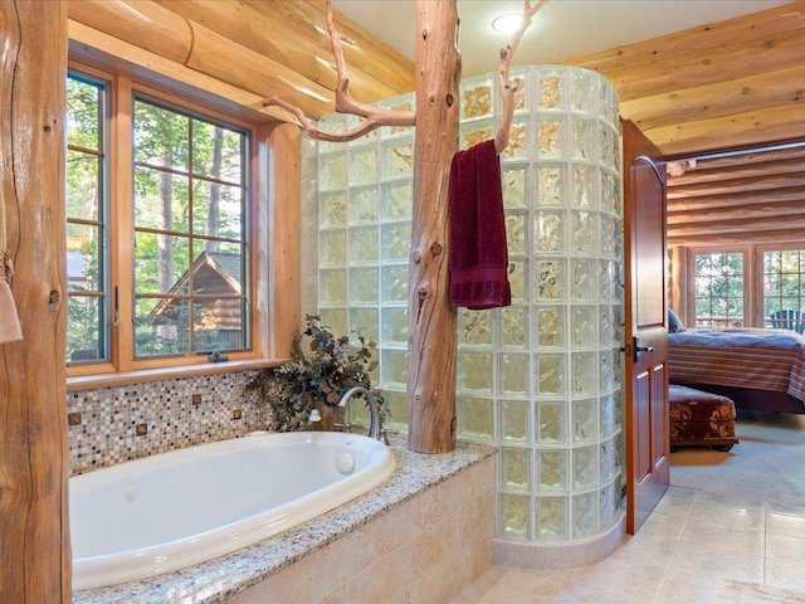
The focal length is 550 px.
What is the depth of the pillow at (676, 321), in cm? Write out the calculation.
Edges: (671, 308), (673, 333)
Real span ~ 28.3 cm
Span in the image = sqrt((673 - 671)**2 + (333 - 308)**2) = 25 px
Distance from the camera = focal length * real span / span in the image = 550 * 28.3 / 25 = 622.6 cm
